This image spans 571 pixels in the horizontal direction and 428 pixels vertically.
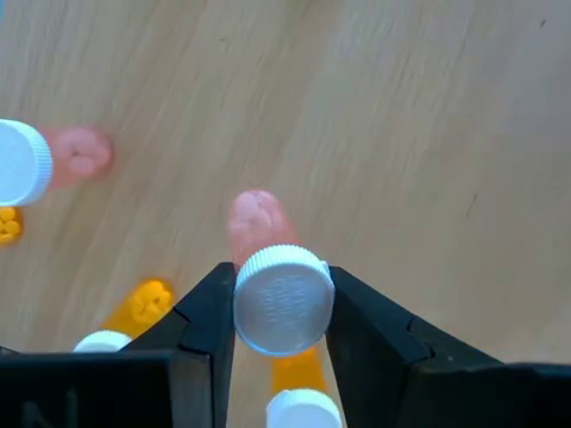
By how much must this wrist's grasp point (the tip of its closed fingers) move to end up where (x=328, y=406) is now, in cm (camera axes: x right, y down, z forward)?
(1.5, 4.8, 2.9)

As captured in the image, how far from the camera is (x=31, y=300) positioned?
0.184 metres

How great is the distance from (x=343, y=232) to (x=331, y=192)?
20mm

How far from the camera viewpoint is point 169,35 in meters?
0.161

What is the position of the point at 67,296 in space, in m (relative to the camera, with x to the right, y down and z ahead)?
(-0.111, 0.042, 0.185)

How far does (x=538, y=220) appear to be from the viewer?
1.125 ft

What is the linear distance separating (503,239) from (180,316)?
1.125 feet

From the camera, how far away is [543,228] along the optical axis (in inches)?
13.57

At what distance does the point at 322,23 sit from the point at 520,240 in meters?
0.279

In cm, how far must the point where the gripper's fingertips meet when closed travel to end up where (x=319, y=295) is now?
1.8

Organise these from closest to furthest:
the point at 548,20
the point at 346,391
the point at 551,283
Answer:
1. the point at 346,391
2. the point at 548,20
3. the point at 551,283

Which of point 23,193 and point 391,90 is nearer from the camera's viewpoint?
point 23,193

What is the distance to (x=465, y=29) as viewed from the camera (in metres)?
0.307

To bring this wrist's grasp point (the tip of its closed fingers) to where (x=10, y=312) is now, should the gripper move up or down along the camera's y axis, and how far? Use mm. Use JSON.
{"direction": "down", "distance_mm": 30}

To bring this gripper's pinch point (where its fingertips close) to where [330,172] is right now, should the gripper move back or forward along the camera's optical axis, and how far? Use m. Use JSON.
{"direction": "forward", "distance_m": 0.069}

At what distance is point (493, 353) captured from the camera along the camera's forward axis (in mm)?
371

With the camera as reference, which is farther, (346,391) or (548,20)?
(548,20)

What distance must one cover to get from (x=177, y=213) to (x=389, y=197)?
0.680 ft

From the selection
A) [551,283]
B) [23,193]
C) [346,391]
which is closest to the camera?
[346,391]

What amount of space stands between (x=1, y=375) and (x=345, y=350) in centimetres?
6.7

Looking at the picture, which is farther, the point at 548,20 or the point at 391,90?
the point at 548,20

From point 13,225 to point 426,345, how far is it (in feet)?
0.609

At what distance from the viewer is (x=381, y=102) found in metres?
0.173

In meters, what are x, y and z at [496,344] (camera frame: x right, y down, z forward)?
(0.193, 0.120, 0.369)

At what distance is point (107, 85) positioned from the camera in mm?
164

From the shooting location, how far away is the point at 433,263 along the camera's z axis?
1.142 feet

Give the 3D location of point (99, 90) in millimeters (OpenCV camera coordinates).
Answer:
(-83, -55, 164)
